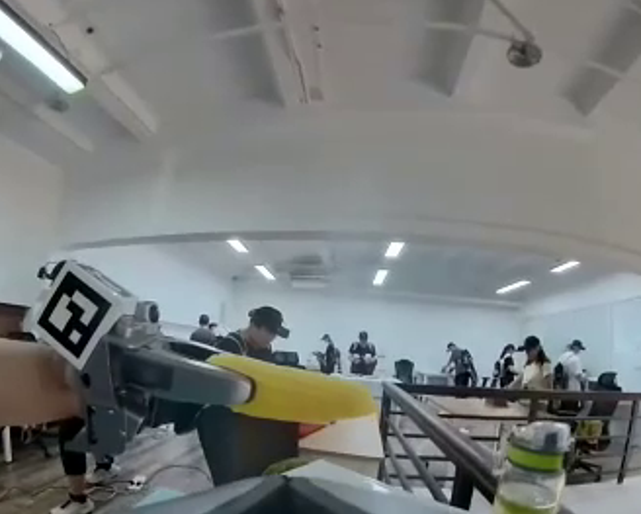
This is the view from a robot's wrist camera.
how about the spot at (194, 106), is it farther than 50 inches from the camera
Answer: yes
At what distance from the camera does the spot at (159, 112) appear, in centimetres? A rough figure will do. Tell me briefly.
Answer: The spot at (159, 112) is at a depth of 257 centimetres.
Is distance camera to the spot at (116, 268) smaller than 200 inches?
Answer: yes
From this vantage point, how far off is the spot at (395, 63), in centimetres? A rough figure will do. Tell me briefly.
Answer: The spot at (395, 63) appears at a camera distance of 230 centimetres.
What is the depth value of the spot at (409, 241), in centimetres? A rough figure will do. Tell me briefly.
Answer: The distance from the camera to the spot at (409, 241) is 227 centimetres.
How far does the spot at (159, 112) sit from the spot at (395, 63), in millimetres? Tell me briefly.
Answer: The real-world distance between the spot at (395, 63) and the spot at (159, 112) is approximately 2121 millimetres.
